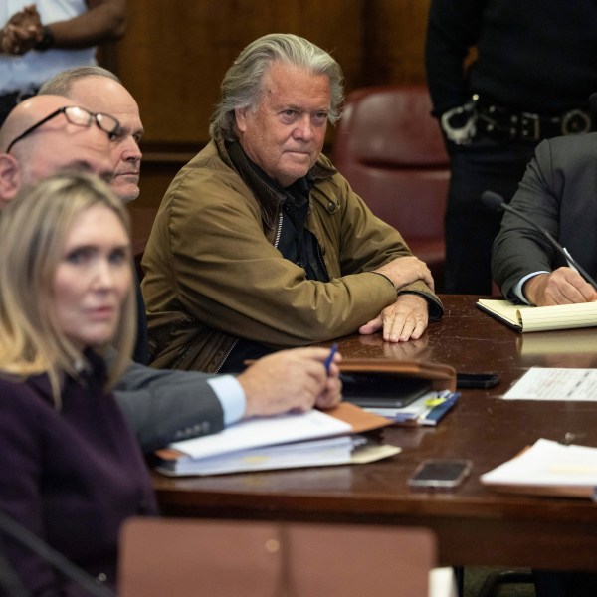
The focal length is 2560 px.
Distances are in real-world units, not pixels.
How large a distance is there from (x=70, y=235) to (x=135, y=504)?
0.36 m

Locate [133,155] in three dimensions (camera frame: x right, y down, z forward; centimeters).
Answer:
(-37, -32, 571)

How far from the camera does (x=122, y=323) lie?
138 inches

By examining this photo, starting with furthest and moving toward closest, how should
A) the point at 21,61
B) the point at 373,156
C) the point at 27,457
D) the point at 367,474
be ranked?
the point at 373,156 → the point at 21,61 → the point at 367,474 → the point at 27,457

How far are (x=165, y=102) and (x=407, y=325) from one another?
5.93 meters

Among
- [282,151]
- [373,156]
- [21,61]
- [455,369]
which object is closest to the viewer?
[455,369]

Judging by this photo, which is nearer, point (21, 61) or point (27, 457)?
point (27, 457)

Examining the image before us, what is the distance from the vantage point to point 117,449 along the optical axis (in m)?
3.39

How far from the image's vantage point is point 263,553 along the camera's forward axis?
8.82 feet

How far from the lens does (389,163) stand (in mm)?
10391

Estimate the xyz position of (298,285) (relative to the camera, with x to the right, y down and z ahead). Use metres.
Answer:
(0.00, -0.03, 5.60)

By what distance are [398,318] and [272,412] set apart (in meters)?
1.73

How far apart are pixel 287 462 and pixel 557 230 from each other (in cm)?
296

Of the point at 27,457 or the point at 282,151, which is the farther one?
the point at 282,151

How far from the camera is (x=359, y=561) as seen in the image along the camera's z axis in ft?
8.86

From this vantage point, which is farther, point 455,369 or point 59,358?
point 455,369

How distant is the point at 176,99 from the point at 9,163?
24.0 ft

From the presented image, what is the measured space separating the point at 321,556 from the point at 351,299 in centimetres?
301

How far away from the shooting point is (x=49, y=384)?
3264mm

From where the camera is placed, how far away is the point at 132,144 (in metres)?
5.71

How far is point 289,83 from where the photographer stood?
20.0ft

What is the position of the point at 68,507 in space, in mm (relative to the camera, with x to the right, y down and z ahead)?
(-290, 264, 3225)

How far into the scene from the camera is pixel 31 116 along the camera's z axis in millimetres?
4203
